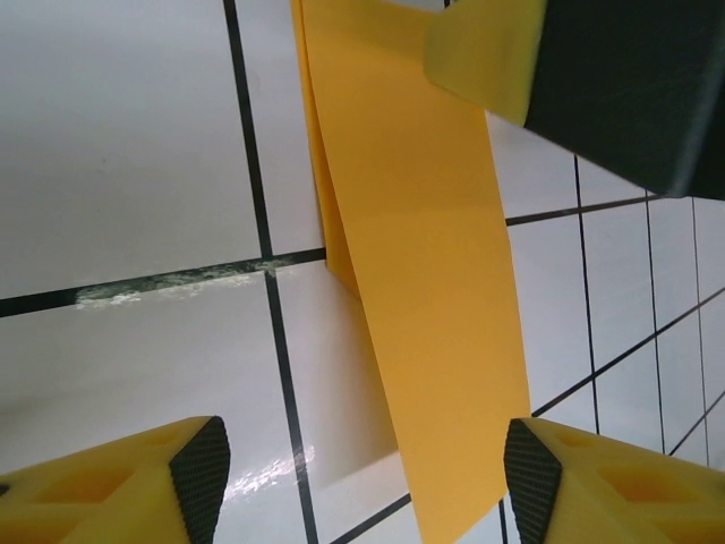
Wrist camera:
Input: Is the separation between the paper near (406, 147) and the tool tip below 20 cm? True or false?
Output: True
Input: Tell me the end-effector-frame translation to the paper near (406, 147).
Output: Right: 1.5 cm, up: 3.9 cm and forward: 10.7 cm
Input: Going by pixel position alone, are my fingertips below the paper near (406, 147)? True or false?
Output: True
